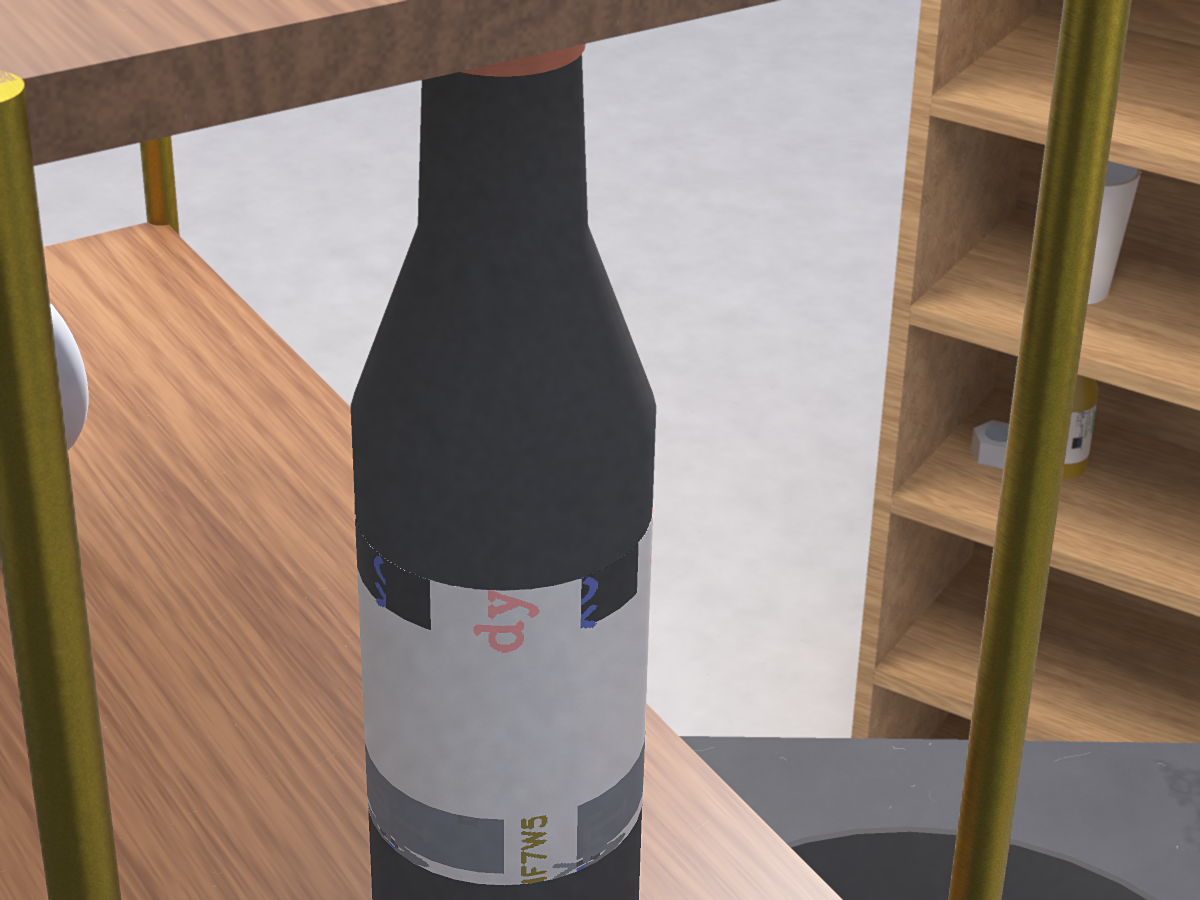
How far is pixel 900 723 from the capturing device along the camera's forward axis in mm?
2127

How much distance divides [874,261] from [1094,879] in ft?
7.234

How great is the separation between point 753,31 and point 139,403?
305.4 centimetres

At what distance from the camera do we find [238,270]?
9.852 ft

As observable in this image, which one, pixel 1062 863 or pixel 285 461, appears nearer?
pixel 285 461

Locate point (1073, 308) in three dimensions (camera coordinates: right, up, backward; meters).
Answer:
(0.083, 0.025, -0.421)

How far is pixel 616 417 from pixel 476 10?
5.23 inches

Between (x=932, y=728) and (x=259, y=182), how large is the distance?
1404 mm

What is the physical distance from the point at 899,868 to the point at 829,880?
0.028 metres

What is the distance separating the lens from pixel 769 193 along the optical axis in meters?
3.215

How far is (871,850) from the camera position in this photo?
90.9cm

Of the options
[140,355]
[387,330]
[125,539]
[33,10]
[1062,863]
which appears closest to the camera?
[33,10]

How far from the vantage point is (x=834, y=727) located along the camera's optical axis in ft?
7.391

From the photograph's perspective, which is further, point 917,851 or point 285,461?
point 917,851

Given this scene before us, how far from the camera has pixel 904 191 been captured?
70.37 inches

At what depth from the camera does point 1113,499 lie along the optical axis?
1.927 m

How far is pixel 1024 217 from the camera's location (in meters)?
1.964

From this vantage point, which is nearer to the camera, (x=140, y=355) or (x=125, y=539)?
(x=125, y=539)

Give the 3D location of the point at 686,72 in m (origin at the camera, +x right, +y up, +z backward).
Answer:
(0.129, 0.562, -3.556)

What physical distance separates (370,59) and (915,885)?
0.643 metres

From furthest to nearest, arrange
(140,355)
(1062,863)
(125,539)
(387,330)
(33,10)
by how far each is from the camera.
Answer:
(1062,863) → (140,355) → (125,539) → (387,330) → (33,10)

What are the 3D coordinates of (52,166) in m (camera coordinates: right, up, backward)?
(-0.745, 0.386, -3.246)

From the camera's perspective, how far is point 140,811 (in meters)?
0.572
